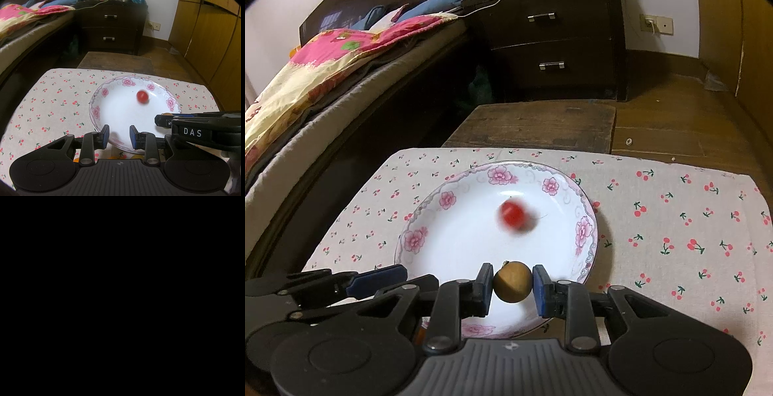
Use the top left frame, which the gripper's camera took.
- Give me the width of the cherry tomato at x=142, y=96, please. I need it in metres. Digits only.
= 0.029
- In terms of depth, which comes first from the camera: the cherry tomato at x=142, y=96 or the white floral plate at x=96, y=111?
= white floral plate
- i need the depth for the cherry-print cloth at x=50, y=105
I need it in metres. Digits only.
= 0.229
